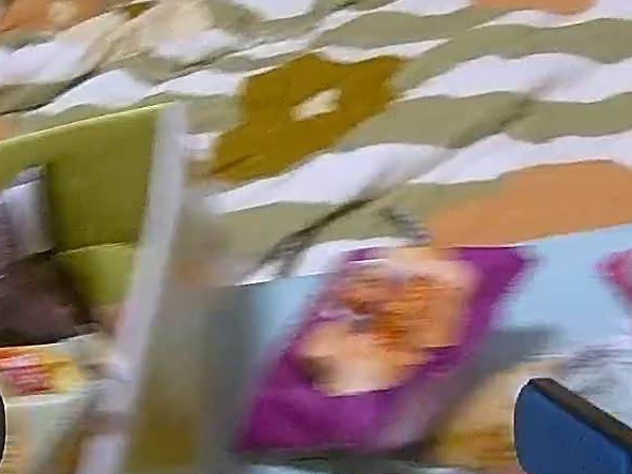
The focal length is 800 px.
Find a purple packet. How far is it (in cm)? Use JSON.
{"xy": [358, 377], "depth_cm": 31.9}
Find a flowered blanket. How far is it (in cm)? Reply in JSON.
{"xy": [542, 58], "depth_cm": 84.1}
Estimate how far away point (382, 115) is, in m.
0.85
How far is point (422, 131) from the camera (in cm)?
80.5
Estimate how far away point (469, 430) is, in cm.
30.9
